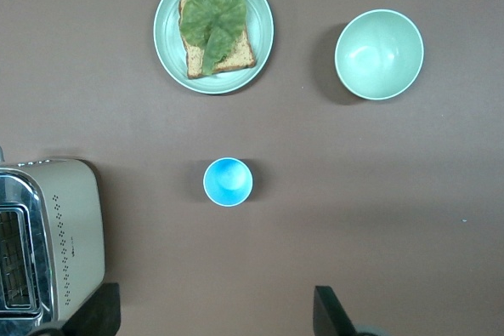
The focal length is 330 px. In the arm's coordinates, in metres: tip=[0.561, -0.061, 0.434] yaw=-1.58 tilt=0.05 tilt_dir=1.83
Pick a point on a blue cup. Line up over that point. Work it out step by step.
Blue cup: pixel (227, 179)
Going straight down, the gripper lands at: (243, 192)
Offset right in the image ≈ -0.029 m
Offset up in the image ≈ 0.020 m
Image right, in the arm's axes = (cos(yaw), sin(yaw)) = (cos(-1.58), sin(-1.58)) = (-0.009, -1.000)
Image up, in the arm's axes = (-sin(yaw), cos(yaw)) = (1.000, -0.009)
Move = offset right × image right + offset up × image up = -0.029 × (-0.009, -1.000) + 0.020 × (1.000, -0.009) = (0.020, 0.029) m
Target = tip + move = (0.561, -0.061) + (0.020, 0.029) = (0.581, -0.032) m
Distance to move = √(0.020² + 0.029²) = 0.035 m
Lined up before moving (within 0.02 m)? 0.035 ≥ 0.02, so no
